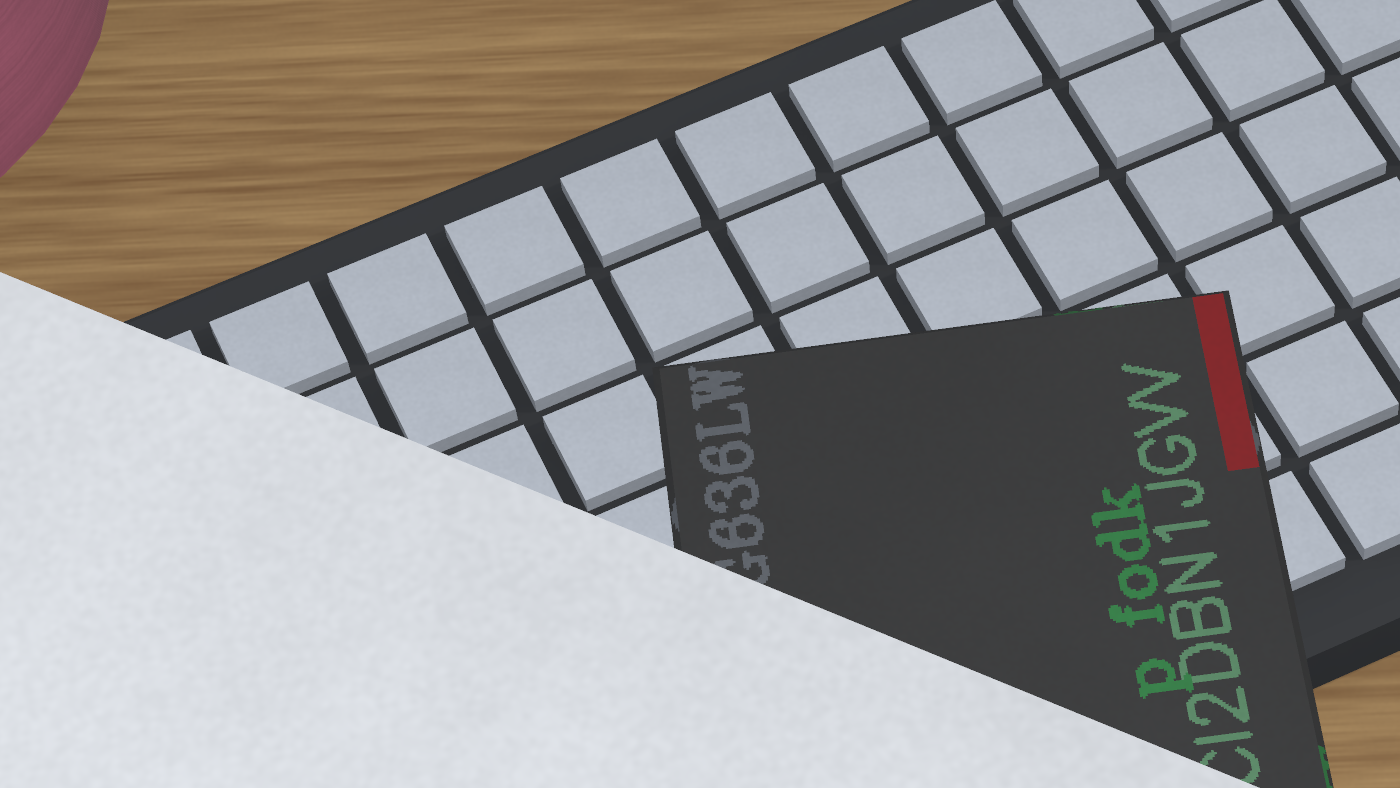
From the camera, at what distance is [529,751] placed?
259 millimetres

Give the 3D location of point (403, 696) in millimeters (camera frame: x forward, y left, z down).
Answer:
(262, 18, 18)

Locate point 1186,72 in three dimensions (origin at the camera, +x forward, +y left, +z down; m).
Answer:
(0.661, -0.074, -0.049)

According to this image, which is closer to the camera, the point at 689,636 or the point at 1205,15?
the point at 689,636

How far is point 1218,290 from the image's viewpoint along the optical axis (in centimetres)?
63.6

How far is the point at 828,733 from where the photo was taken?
25.8 cm

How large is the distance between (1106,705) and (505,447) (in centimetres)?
19.7

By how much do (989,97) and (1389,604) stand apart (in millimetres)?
104

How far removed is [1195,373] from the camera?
47.0 centimetres

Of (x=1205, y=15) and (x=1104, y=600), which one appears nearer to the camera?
(x=1104, y=600)

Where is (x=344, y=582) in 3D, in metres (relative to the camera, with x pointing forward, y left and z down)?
(0.267, 0.022, 0.012)

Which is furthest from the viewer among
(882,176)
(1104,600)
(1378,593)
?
(882,176)

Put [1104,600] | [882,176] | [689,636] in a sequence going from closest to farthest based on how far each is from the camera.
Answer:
1. [689,636]
2. [1104,600]
3. [882,176]

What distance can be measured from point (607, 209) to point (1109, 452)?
0.199m

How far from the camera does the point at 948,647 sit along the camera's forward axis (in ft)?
1.489

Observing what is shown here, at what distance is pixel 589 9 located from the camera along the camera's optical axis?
2.279ft

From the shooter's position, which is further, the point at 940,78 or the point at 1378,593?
the point at 940,78

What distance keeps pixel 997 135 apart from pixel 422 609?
1.303ft

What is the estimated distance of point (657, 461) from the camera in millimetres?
628

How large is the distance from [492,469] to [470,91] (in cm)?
8.3

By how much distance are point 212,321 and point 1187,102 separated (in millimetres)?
150

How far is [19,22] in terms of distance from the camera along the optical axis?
26.36 inches

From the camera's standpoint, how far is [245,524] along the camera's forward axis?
10.61 inches
